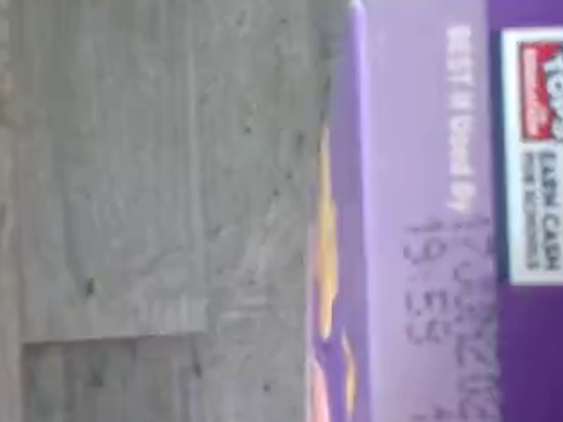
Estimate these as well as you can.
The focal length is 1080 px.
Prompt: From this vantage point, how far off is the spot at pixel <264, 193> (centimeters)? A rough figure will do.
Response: roughly 50 centimeters

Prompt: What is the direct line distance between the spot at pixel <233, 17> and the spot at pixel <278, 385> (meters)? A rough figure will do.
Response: roughly 0.17 meters

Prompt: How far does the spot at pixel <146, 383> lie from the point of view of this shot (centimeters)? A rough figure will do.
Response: roughly 49 centimeters

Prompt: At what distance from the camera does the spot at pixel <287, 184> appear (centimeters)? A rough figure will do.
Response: roughly 50 centimeters

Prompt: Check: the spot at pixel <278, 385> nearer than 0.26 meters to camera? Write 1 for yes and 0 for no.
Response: 0

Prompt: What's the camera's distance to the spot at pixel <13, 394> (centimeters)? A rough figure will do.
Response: roughly 49 centimeters

